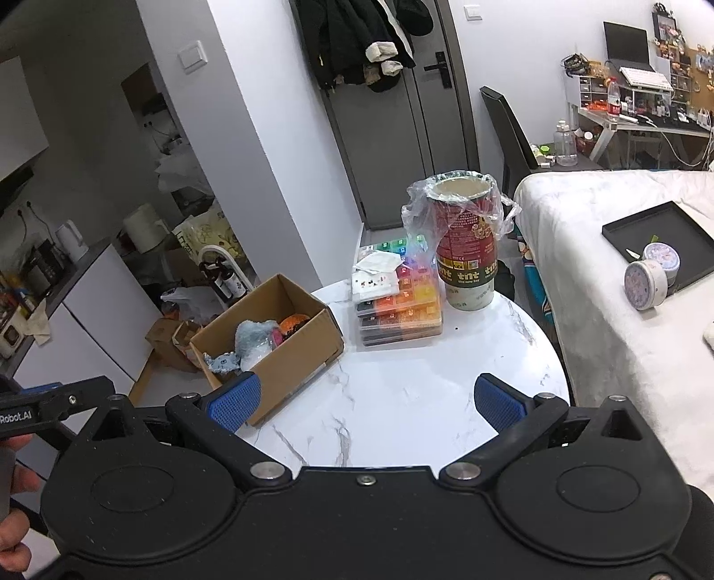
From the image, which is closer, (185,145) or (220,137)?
(220,137)

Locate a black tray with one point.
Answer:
[664, 237]

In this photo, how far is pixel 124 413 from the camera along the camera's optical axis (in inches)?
2.66

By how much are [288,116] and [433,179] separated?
95.2 cm

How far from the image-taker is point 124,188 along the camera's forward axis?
5.907 feet

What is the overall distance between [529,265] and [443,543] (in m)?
1.395

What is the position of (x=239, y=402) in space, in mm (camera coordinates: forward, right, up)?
(111, -46, -39)

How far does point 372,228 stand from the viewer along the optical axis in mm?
2166

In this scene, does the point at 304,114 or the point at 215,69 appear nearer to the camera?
the point at 215,69

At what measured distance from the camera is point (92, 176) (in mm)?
1637

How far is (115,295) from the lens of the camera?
4.768 ft

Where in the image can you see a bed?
(625, 267)

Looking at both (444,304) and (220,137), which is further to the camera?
(220,137)

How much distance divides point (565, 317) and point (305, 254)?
0.935m

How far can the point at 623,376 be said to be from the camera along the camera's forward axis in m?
0.608

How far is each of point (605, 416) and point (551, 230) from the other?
46.10 inches

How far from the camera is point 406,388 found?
451mm

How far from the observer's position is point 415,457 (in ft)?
1.215

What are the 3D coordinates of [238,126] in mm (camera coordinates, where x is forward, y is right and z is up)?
(876, -393, 515)

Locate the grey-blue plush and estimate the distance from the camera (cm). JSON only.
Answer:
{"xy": [254, 337], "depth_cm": 48.6}
